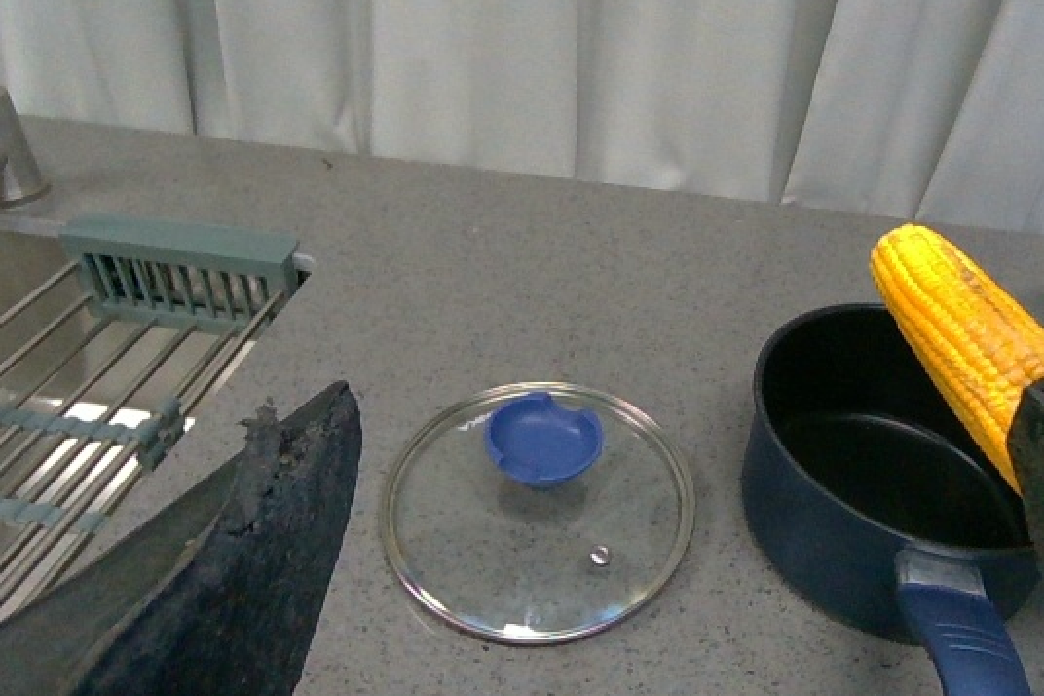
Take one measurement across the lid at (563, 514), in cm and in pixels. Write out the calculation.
Physical span ≈ 16.5 cm
Edges: (380, 514), (694, 514)
Apparent span = 694 − 380 = 314 px
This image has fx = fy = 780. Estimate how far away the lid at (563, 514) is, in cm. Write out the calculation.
Distance = focal length × physical span ÷ apparent span = 780 × 16.5 ÷ 314 = 41.0 cm
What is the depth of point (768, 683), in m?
0.35
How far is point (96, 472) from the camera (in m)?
0.50
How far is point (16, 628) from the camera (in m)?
0.06
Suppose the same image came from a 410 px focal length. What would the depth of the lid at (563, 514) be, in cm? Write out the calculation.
Distance = focal length × physical span ÷ apparent span = 410 × 16.5 ÷ 314 = 21.5 cm
